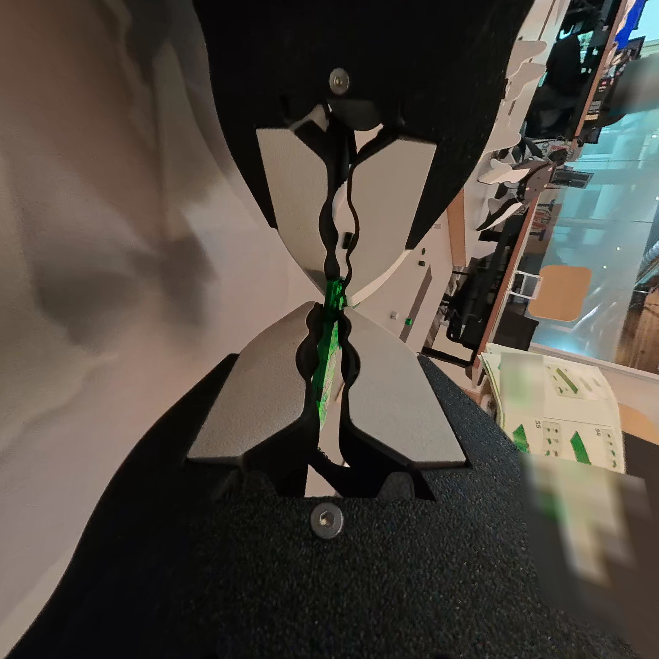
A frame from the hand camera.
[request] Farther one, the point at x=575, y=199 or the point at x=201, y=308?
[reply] point at x=575, y=199
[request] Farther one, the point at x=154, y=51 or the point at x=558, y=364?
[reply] point at x=558, y=364
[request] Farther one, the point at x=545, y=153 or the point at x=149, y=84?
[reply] point at x=545, y=153
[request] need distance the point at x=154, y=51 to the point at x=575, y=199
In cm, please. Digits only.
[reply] 537.8
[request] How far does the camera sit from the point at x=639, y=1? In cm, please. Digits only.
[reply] 208.5
